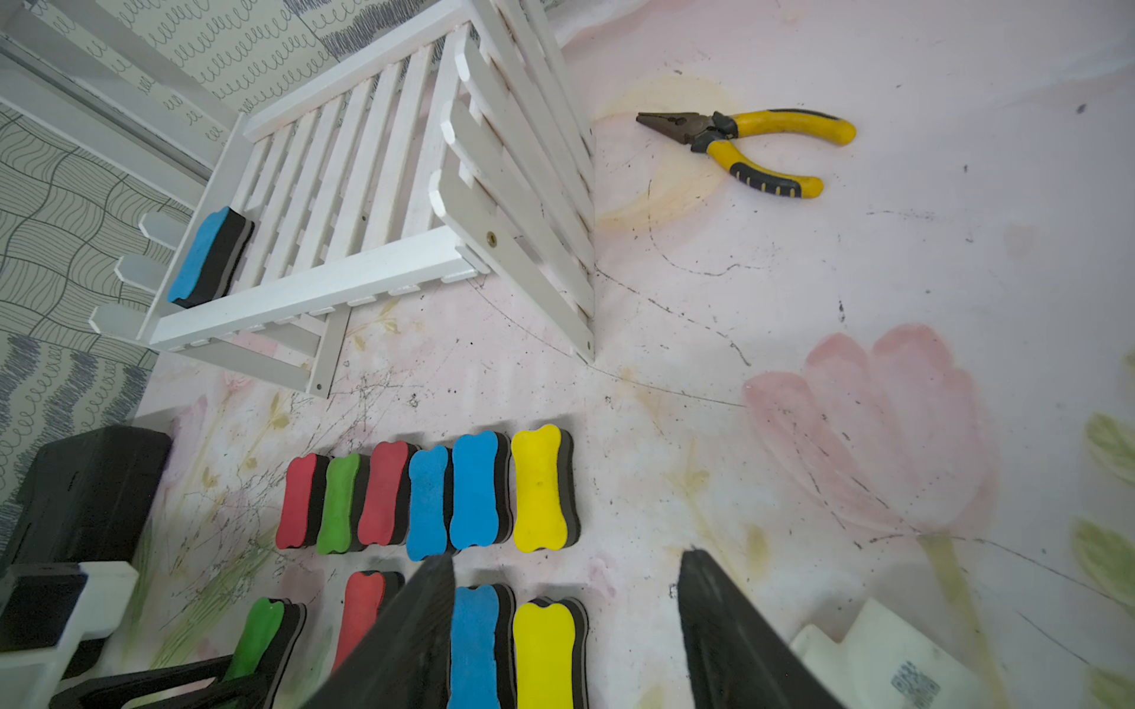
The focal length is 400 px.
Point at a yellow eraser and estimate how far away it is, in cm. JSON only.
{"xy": [550, 626], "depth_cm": 22.1}
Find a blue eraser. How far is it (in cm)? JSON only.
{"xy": [482, 510], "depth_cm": 26.4}
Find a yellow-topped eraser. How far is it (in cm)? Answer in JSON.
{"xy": [541, 449], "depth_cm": 25.9}
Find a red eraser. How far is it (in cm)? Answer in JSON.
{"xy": [305, 485], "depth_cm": 34.3}
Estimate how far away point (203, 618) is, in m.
0.370
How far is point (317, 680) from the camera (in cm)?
29.6
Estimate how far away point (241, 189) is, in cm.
33.6
